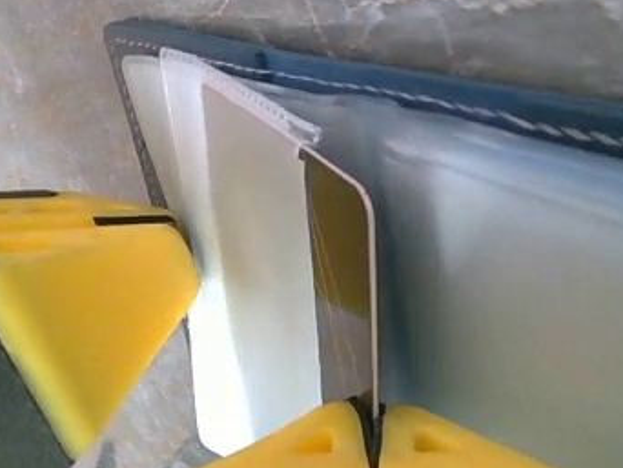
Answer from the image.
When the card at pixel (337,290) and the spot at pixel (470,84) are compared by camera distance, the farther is the card at pixel (337,290).
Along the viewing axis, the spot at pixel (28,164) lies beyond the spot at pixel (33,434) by 13 centimeters.
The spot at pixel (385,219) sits 9 centimeters from the camera.
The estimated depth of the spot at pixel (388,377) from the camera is 10 centimeters.
